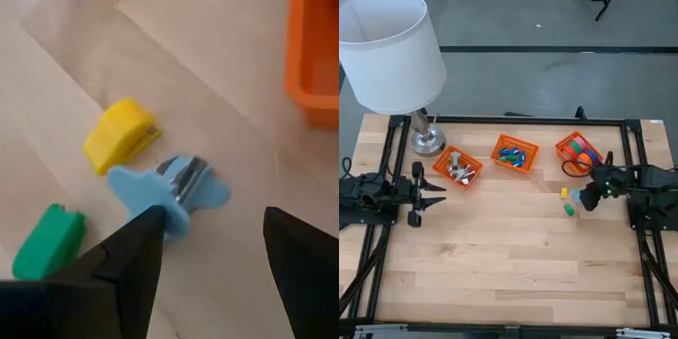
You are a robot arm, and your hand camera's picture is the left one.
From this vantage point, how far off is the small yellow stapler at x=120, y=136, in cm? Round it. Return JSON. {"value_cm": 14}
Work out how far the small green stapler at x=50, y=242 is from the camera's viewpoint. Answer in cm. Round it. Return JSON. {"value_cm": 13}
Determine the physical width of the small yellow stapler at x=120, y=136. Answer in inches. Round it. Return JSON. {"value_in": 1}
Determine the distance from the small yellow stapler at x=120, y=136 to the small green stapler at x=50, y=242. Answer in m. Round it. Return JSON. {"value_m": 0.06}
